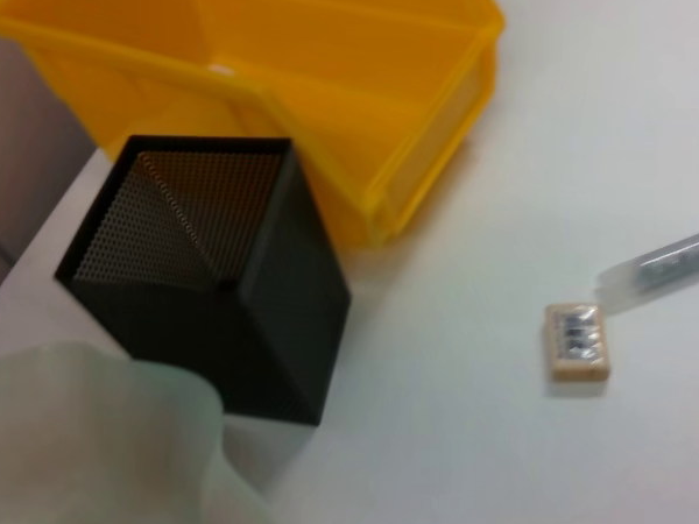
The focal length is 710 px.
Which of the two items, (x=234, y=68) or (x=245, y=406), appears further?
(x=234, y=68)

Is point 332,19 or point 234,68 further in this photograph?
point 234,68

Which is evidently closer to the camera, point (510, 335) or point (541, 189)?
point (510, 335)

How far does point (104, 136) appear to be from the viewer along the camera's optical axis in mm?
404

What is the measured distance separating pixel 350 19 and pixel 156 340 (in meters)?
0.220

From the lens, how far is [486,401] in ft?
0.989

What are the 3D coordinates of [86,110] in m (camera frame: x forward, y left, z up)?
(0.383, 0.141, 0.082)

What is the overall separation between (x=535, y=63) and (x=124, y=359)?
0.954 feet

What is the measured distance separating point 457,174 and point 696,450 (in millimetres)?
178

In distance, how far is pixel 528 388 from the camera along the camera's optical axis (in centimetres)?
30.1

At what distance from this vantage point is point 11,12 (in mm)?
352

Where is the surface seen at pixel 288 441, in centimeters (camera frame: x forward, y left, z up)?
(30.9, 2.7, -7.9)

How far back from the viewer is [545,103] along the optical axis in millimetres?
402

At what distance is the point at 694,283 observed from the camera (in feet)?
1.035

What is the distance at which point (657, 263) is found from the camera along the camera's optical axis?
0.312 m

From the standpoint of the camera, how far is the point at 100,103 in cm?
36.4

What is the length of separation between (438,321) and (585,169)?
0.116 metres

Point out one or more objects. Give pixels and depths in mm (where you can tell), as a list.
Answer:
- eraser (578, 340): 296 mm
- glue stick (661, 268): 312 mm
- pen holder (207, 280)
